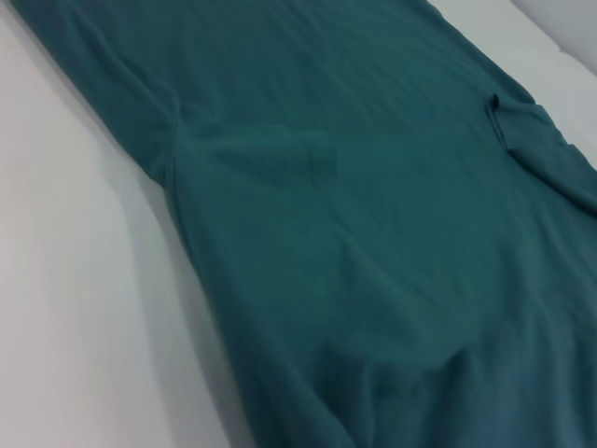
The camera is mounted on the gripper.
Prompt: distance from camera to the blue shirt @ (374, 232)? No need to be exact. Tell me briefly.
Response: About 33 centimeters from the camera.

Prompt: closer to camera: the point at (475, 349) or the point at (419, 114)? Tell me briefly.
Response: It looks like the point at (475, 349) is nearer.

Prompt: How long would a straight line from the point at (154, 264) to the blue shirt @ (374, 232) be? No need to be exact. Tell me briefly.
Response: Roughly 14 centimeters.

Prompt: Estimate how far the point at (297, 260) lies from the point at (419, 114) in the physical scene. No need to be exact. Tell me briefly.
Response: approx 25 centimeters

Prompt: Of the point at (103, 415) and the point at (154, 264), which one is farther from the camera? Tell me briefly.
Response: I think the point at (154, 264).

